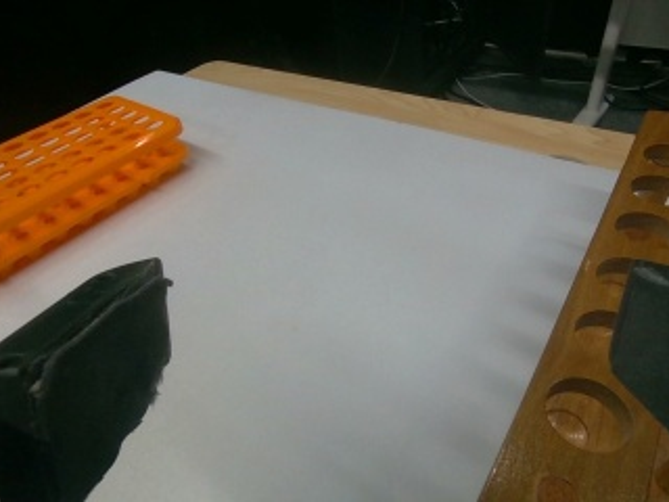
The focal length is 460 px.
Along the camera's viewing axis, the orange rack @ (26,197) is 13 inches out.
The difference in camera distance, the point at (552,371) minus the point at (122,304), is 3 inches.
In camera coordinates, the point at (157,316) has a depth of 3 inches.
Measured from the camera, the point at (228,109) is 20 inches away.
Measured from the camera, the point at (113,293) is 3 inches away.
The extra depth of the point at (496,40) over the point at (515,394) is 66 inches.
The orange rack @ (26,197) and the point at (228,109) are 10 inches apart.
